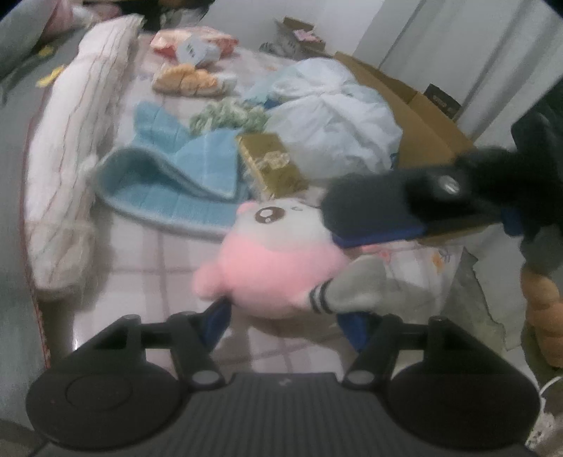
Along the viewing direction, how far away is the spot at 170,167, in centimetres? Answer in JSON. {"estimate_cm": 19.9}
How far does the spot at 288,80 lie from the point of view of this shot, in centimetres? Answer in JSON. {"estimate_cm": 30.9}
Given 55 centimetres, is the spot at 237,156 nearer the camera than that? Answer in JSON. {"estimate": true}
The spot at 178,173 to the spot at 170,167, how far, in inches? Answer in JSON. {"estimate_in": 0.3}
